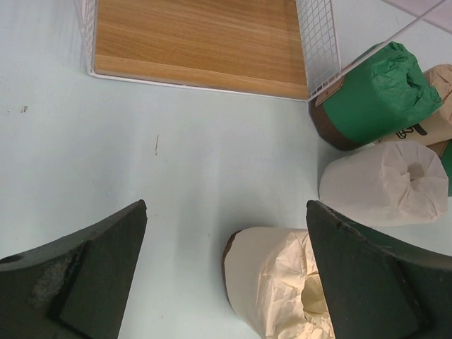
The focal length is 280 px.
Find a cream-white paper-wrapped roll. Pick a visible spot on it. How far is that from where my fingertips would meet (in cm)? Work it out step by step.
Where the fingertips would meet: pixel (225, 204), depth ≈ 14.9 cm
Cream-white paper-wrapped roll: pixel (393, 183), depth ≈ 30.0 cm
Ahead = object depth - fingertip depth = 30.0 - 14.9 = 15.1 cm
Right of the fingertips ≈ 18.2 cm
Down from the fingertips ≈ -0.4 cm
Total distance = √(ahead² + right² + down²) = √(15.1² + 18.2² + (-0.4)²) = 23.7 cm
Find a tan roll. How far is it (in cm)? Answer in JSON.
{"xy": [432, 131], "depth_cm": 38.0}
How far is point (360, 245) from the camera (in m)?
0.088
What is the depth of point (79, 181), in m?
0.290
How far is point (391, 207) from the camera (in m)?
0.305
